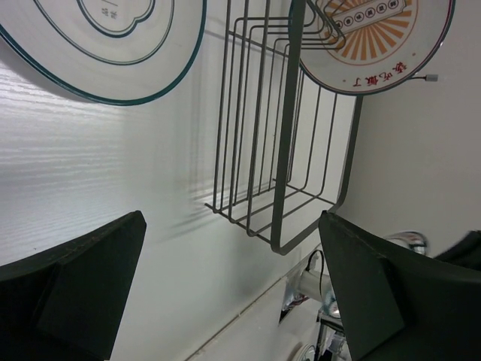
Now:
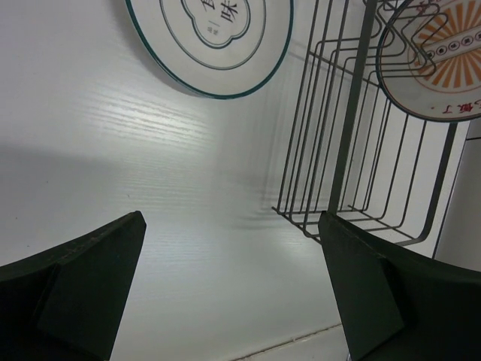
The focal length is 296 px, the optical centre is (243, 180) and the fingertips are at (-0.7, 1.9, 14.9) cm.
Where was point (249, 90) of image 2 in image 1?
[168, 86]
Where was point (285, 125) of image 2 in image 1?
[209, 108]
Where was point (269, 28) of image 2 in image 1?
[179, 4]
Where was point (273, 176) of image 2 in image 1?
[202, 169]
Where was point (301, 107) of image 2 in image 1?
[226, 91]
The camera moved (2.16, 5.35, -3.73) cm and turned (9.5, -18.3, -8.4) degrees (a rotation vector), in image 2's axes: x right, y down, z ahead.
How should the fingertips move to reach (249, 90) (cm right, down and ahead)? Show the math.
Match in image 1: (168, 86)
Lens distortion: small
With the camera's turn undone = (168, 86) rotated by (-9.5, 18.3, 8.4) degrees = (275, 137)
Disparity in y = 137 - 90 = 47 px
Pixels from centre = 137 - 180 = -43 px
Depth = (focal length * move down - pixels from centre * move ahead) / disparity = (296 * 5.35 - (-43) * (-3.73)) / 47 = (1583.6 - 160.39) / 47 = 1423.21 / 47 = 30.3 cm
Right of the camera = (x - centre x) * depth / focal length = (249 - 243) * 30.3 / 296 = 0.6 cm
Down from the camera = (y - centre y) * depth / focal length = (90 - 180) * 30.3 / 296 = -9.2 cm
From the fingertips = (right, down, depth) - fingertips = (0.6, -9.2, 30.3) - (-0.7, 1.9, 14.9) = (1.3, -11.1, 15.4) cm
If I closed now, would that point be between the fingertips? no
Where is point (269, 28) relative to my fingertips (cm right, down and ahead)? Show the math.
Match in image 1: (179, 4)
Lens distortion: small
With the camera's turn undone = (179, 4) rotated by (-9.5, 18.3, 8.4) degrees = (297, 66)
Disparity in y = 66 - 28 = 38 px
Pixels from centre = 66 - 180 = -114 px
Depth = (focal length * move down - pixels from centre * move ahead) / disparity = (296 * 5.35 - (-114) * (-3.73)) / 38 = (1583.6 - 425.22) / 38 = 1158.38 / 38 = 30.5 cm
Right of the camera = (x - centre x) * depth / focal length = (269 - 243) * 30.5 / 296 = 2.7 cm
Down from the camera = (y - centre y) * depth / focal length = (28 - 180) * 30.5 / 296 = -15.7 cm
From the fingertips = (right, down, depth) - fingertips = (2.7, -15.7, 30.5) - (-0.7, 1.9, 14.9) = (3.4, -17.6, 15.6) cm
If I closed now, would that point be between the fingertips? no
